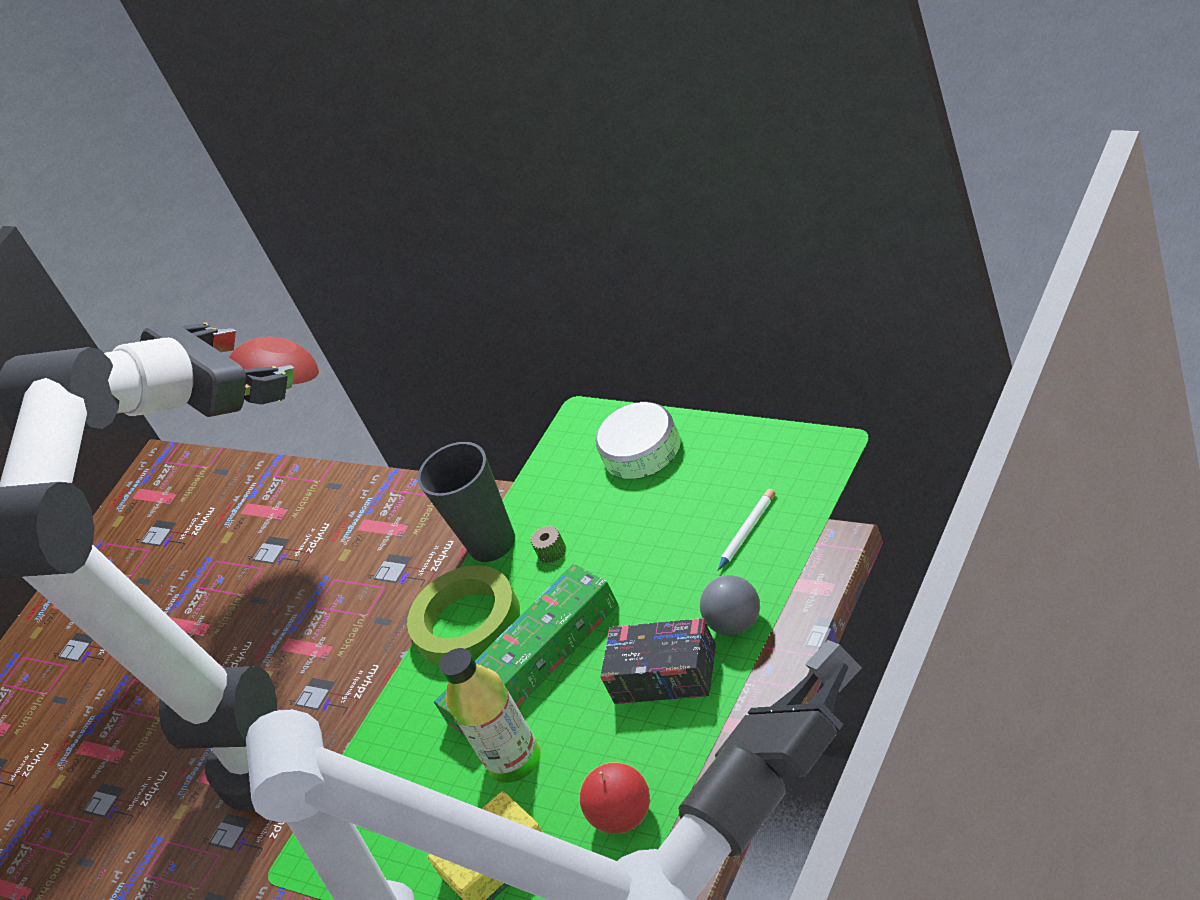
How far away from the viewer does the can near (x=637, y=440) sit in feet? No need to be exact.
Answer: 7
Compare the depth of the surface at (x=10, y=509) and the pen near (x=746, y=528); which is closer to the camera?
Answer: surface at (x=10, y=509)
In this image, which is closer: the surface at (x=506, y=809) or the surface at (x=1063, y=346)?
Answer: surface at (x=1063, y=346)
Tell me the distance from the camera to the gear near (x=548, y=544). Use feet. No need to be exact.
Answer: 6
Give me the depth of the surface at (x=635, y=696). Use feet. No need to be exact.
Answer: 6
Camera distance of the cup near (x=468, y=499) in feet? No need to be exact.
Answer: 6
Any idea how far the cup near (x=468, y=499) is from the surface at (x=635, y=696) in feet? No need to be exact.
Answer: 1
